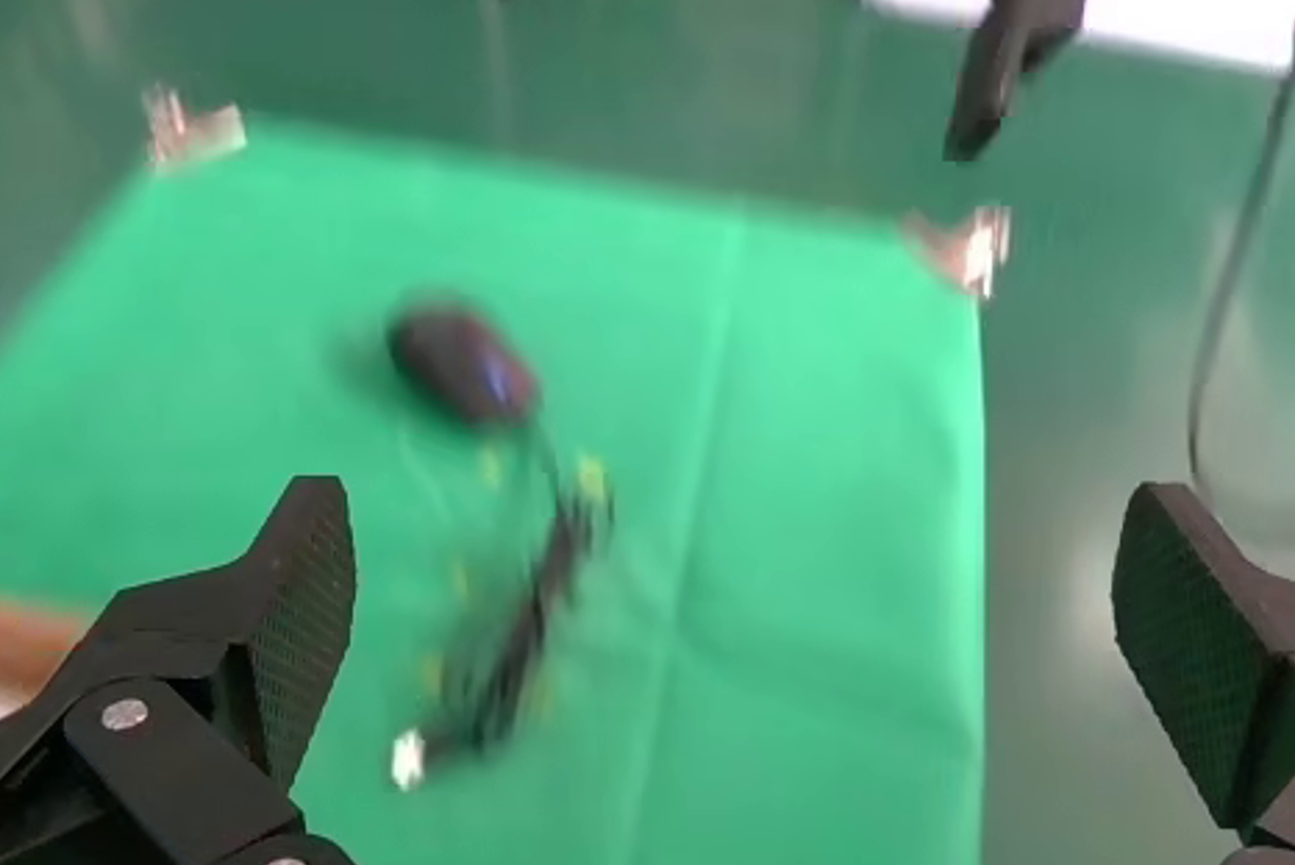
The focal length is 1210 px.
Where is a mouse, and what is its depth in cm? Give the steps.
Pixel: (457, 360)
Endpoints: (403, 312), (528, 419)
Span in the image = √((528 - 403)² + (419 - 312)²) = 165 px
Actual span ≈ 9.2 cm
Distance = focal length · actual span / span in the image = 1210 · 9.2 / 165 = 67.5 cm
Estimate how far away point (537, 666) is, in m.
0.578
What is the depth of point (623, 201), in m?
0.823
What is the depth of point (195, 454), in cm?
65.1
